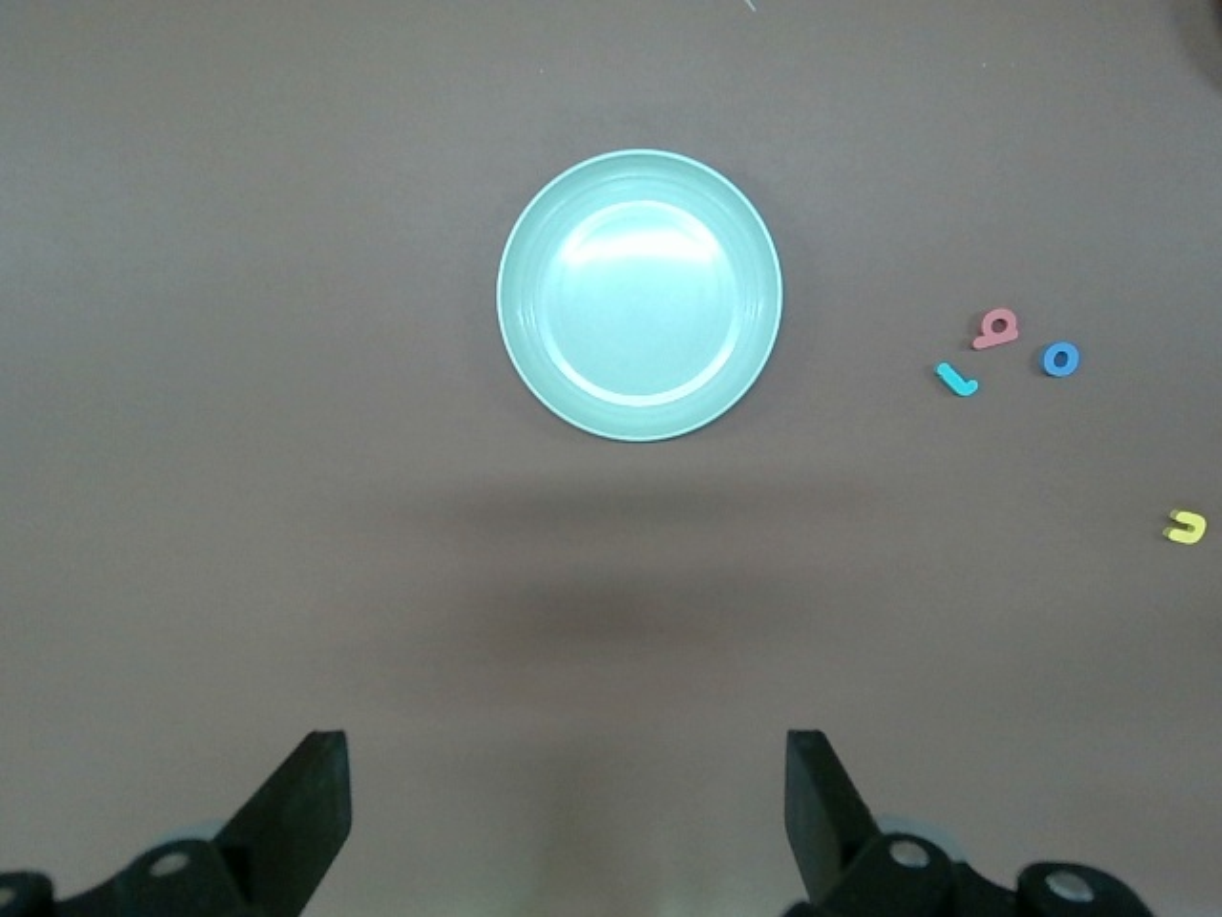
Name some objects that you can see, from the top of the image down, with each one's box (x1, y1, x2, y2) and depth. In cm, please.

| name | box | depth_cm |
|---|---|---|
| light turquoise plate | [498, 151, 783, 441] | 52.9 |
| pink plastic letter | [972, 308, 1020, 350] | 53.2 |
| blue plastic letter | [1043, 342, 1081, 378] | 53.3 |
| blue plastic letter | [936, 363, 980, 397] | 53.6 |
| yellow plastic letter | [1163, 510, 1207, 544] | 55.0 |

